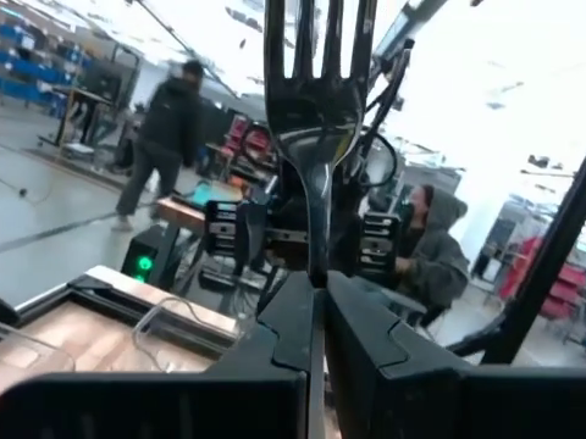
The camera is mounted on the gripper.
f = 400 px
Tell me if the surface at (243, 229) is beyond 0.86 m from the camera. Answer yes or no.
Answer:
No
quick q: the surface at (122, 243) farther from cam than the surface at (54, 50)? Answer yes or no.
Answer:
No
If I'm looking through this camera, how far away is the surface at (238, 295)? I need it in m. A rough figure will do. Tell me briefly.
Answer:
Close to 2.7 m.
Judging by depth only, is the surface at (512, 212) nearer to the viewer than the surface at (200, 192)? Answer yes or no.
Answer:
No
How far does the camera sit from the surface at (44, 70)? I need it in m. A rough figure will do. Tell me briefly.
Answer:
About 4.9 m.
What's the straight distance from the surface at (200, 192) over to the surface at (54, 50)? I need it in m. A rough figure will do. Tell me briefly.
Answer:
Around 4.2 m.
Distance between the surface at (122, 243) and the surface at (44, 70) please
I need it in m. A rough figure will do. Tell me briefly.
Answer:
Looks like 3.0 m.
